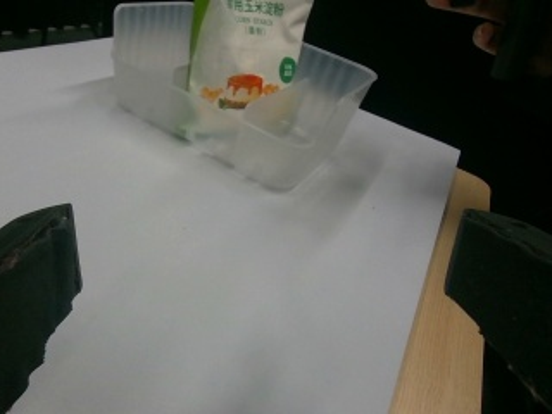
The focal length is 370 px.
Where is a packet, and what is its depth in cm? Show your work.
Location: (247, 30)
Endpoints: (192, 55), (297, 55)
Apparent size = 297 - 192 = 105 px
Physical size ≈ 10.0 cm
Distance = focal length * physical size / apparent size = 370 * 10.0 / 105 = 35.2 cm
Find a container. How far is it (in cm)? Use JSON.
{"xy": [275, 142], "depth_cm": 29.7}
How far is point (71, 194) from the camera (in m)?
0.27
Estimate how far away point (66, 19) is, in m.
2.30
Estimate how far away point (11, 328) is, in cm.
6.5
